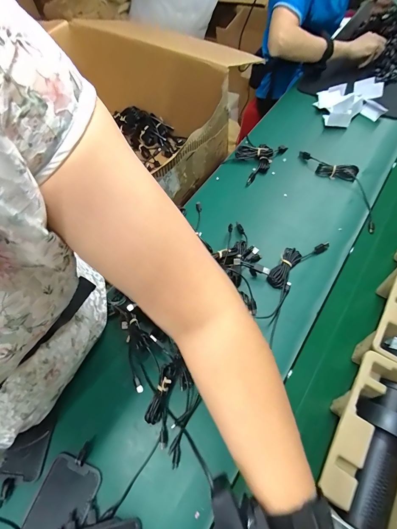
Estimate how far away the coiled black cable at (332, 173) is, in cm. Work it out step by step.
Edge pixels: (301, 151), (374, 230)
Real span: about 24.5 cm
Apparent span = sqrt((374 - 301)^2 + (230 - 151)^2) = 108 px
Focal length: about 280 px
Distance = focal length * real span / apparent span = 280 * 24.5 / 108 = 63.5 cm
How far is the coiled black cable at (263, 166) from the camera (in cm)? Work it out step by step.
Edge pixels: (248, 176), (287, 148)
Real span: about 11.7 cm
Apparent span = sqrt((287 - 248)^2 + (176 - 148)^2) = 48 px
Distance = focal length * real span / apparent span = 280 * 11.7 / 48 = 68.2 cm
